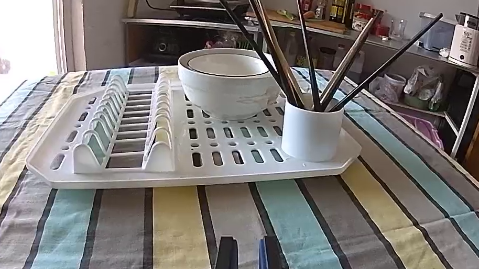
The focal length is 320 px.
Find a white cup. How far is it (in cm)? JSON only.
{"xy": [308, 135], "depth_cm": 34.4}
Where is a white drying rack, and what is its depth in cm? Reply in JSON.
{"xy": [119, 135], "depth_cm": 38.6}
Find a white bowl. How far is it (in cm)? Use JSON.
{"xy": [227, 83], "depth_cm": 38.0}
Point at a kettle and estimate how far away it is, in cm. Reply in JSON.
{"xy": [466, 47], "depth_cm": 110.2}
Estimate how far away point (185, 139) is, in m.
0.386
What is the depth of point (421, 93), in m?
1.526
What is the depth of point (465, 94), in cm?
134.5
